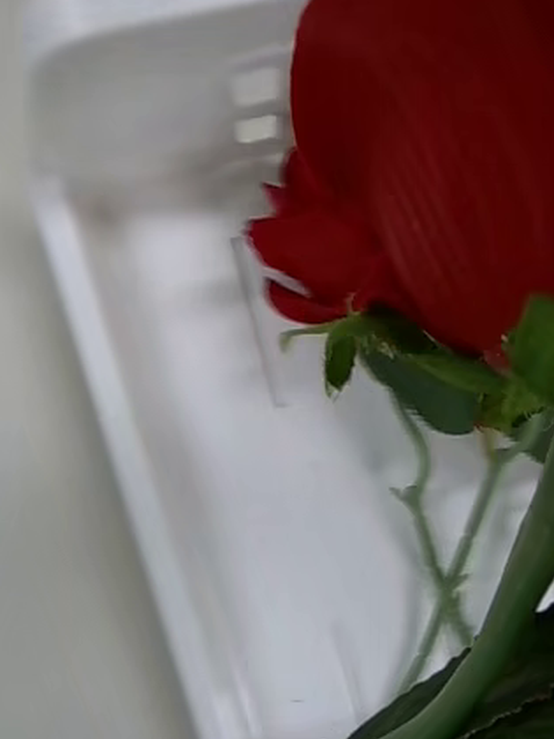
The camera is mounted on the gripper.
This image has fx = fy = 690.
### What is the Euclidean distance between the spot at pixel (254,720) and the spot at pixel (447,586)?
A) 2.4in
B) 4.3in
B)

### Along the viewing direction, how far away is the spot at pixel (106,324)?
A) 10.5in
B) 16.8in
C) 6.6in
A)

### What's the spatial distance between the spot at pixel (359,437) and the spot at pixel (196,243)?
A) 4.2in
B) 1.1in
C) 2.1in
A)

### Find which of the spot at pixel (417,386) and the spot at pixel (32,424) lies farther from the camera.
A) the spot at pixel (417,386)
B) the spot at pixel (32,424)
B)

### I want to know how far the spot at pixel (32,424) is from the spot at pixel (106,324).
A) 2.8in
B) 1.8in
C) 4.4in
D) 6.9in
A)

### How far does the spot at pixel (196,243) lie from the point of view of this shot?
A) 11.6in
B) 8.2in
A)

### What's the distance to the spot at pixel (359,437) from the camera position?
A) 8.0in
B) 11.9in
B)

